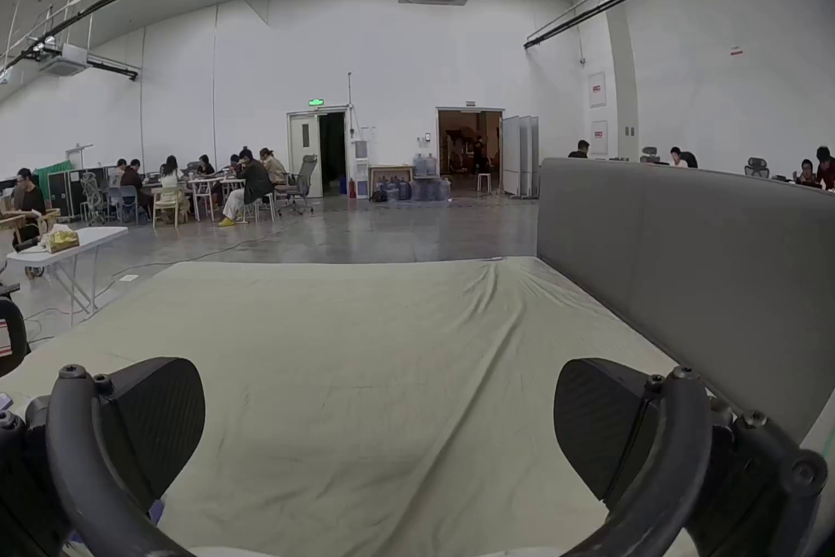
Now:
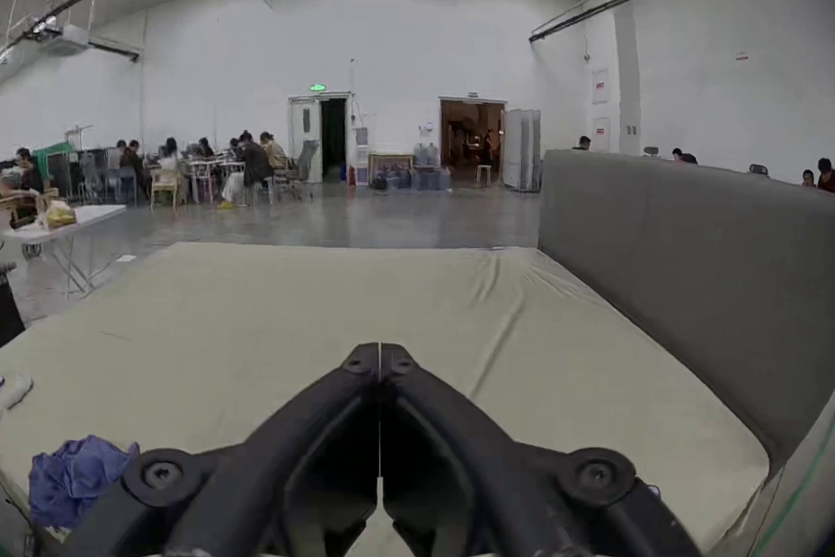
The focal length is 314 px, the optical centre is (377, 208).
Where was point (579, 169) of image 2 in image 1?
[574, 176]
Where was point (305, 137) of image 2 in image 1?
[304, 152]
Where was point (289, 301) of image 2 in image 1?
[290, 319]
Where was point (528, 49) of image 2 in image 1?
[523, 55]
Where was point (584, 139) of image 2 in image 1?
[582, 143]
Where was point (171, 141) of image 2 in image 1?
[171, 159]
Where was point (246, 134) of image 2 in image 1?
[245, 151]
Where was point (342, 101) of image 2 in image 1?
[340, 115]
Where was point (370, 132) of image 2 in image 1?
[369, 145]
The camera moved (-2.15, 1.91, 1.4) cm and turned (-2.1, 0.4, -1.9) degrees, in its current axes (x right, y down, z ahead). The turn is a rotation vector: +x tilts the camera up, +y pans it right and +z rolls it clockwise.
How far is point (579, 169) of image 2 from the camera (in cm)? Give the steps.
Same point in image 1: (574, 176)
Lens distortion: too large to triangulate
Estimated depth ≈ 110.2 cm
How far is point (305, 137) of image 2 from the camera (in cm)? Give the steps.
Same point in image 1: (304, 152)
Lens distortion: small
Corrected for the turn = (304, 152) rotated by (2.1, -0.4, 1.9) degrees = (303, 137)
Disparity in x = 303 − 305 = -2 px, too small to triangulate
Estimated depth ≈ 712.8 cm
